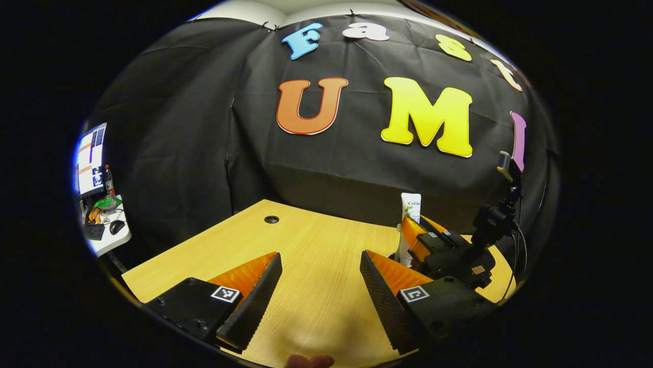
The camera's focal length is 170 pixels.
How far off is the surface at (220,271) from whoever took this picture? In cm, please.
24.2
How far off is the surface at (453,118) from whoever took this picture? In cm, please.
37.4
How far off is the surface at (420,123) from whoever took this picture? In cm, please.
42.1
